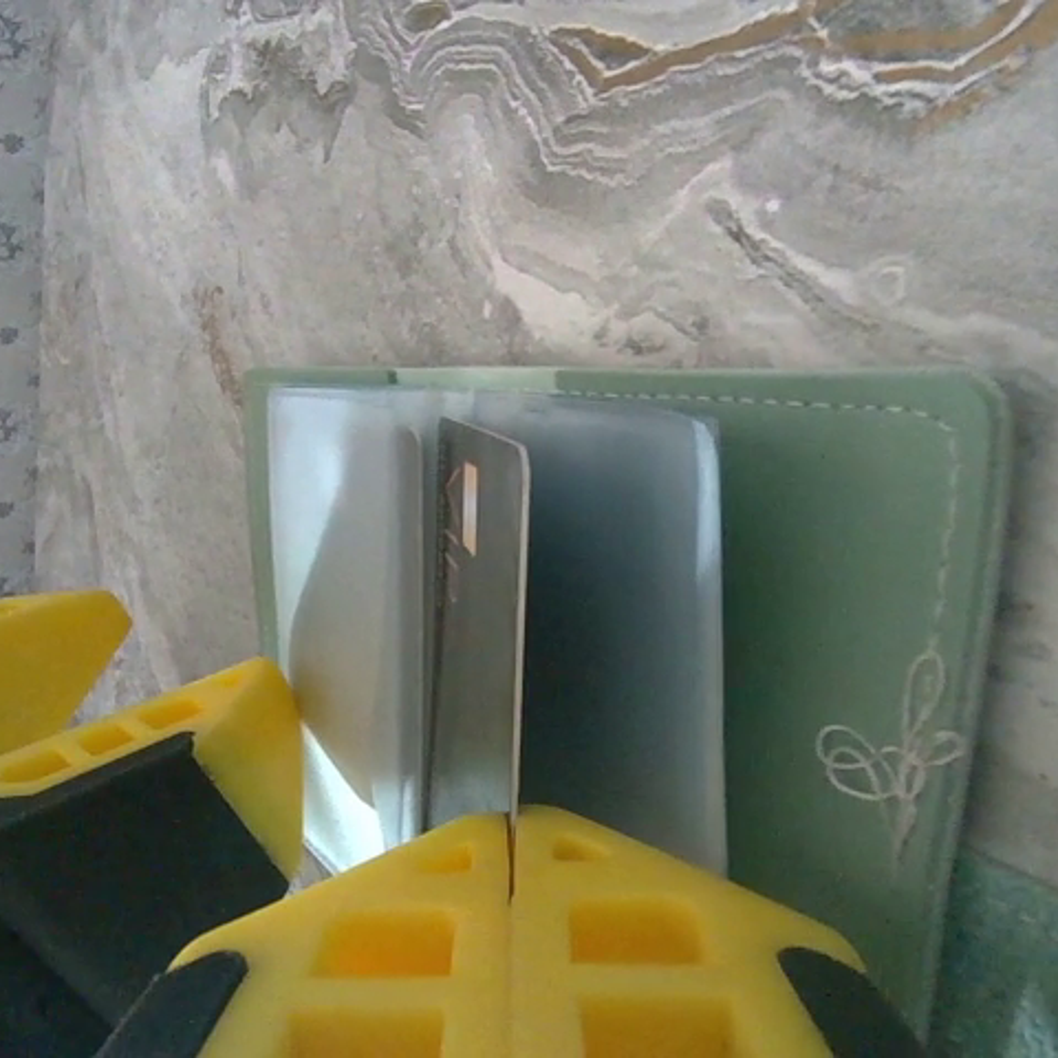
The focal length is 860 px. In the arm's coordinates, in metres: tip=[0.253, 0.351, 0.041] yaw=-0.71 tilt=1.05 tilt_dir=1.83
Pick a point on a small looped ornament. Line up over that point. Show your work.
Small looped ornament: at (889, 761)
Where the gripper would land: (601, 835)
Error right in the image ≈ 0.031 m
Error up in the image ≈ 0.013 m
Image right, in the arm's axes = (cos(yaw), sin(yaw)) = (cos(-0.71), sin(-0.71)) = (0.758, -0.652)
Image up, in the arm's axes = (-sin(yaw), cos(yaw)) = (0.652, 0.758)
Move = error right × image right + error up × image up = 0.031 × (0.758, -0.652) + 0.013 × (0.652, 0.758) = (0.032, -0.010) m
Goal = tip + move = (0.253, 0.351) + (0.032, -0.010) = (0.285, 0.341) m
Length of the move = √(0.032² + (-0.010)²) = 0.034 m
Lined up before the move (within 0.02 m)? 0.034 ≥ 0.02, so no
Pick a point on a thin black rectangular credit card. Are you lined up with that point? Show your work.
Thin black rectangular credit card: at (481, 642)
Where the gripper would land: (601, 835)
Error right in the image ≈ -0.010 m
Error up in the image ≈ 0.023 m
Image right, in the arm's axes = (cos(yaw), sin(yaw)) = (cos(-0.71), sin(-0.71)) = (0.758, -0.652)
Image up, in the arm's axes = (-sin(yaw), cos(yaw)) = (0.652, 0.758)
Move = error right × image right + error up × image up = -0.010 × (0.758, -0.652) + 0.023 × (0.652, 0.758) = (0.007, 0.024) m
Goal = tip + move = (0.253, 0.351) + (0.007, 0.024) = (0.260, 0.375) m
Length of the move = √(0.007² + 0.024²) = 0.025 m
Lined up (within 0.02 m)? 0.025 ≥ 0.02, so no
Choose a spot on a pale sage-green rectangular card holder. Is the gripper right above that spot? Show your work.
Pale sage-green rectangular card holder: at (851, 598)
Where the gripper would land: (601, 835)
Error right in the image ≈ 0.029 m
Error up in the image ≈ 0.028 m
Image right, in the arm's axes = (cos(yaw), sin(yaw)) = (cos(-0.71), sin(-0.71)) = (0.758, -0.652)
Image up, in the arm's axes = (-sin(yaw), cos(yaw)) = (0.652, 0.758)
Move = error right × image right + error up × image up = 0.029 × (0.758, -0.652) + 0.028 × (0.652, 0.758) = (0.040, 0.002) m
Goal = tip + move = (0.253, 0.351) + (0.040, 0.002) = (0.293, 0.353) m
Length of the move = √(0.040² + 0.002²) = 0.040 m
Lined up (within 0.02 m)? 0.040 ≥ 0.02, so no
